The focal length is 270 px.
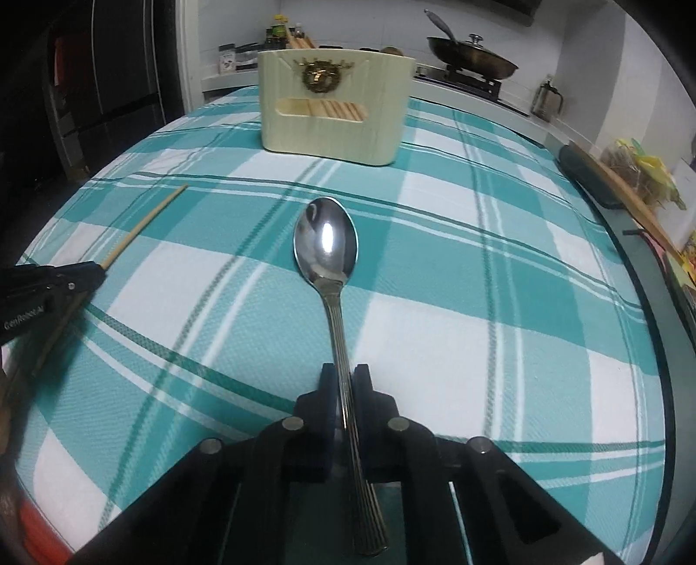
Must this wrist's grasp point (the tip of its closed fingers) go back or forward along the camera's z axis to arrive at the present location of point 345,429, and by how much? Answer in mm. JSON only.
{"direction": "back", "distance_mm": 20}

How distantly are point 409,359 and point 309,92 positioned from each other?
25.2cm

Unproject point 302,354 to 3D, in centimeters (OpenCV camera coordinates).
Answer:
(-2.1, 2.7, 13.2)

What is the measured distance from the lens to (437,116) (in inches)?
17.32

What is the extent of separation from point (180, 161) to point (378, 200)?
0.258m

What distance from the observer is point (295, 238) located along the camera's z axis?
164mm

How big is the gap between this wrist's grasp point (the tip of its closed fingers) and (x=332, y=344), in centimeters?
1.6

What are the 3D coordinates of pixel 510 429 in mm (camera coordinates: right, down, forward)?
(91, 70, 112)

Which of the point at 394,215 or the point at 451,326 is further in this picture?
the point at 394,215

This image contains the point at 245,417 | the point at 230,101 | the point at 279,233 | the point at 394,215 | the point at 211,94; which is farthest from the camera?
the point at 211,94

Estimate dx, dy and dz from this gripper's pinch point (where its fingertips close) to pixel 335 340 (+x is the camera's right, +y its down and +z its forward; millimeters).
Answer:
(-5, -16, 4)

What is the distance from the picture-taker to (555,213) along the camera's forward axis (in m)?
0.253

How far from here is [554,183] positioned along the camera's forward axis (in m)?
0.325

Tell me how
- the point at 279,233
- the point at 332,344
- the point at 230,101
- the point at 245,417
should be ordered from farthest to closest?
1. the point at 230,101
2. the point at 279,233
3. the point at 332,344
4. the point at 245,417

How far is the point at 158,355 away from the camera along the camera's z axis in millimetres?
122

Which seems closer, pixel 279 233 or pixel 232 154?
pixel 279 233

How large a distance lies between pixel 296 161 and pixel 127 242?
0.616 ft

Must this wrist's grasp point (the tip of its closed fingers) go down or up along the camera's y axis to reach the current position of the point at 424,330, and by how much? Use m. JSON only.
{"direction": "up", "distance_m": 0.019}

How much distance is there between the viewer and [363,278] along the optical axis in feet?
0.539

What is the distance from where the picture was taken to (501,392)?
12.5 cm

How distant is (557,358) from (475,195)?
18.4 cm

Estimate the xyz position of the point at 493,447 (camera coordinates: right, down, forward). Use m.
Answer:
(0.046, 0.045, 0.064)

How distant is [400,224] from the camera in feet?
0.654

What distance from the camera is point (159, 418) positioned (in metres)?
0.102

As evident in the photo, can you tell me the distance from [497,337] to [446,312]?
3.8 cm

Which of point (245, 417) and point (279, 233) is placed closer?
point (245, 417)

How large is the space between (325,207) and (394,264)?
0.194ft
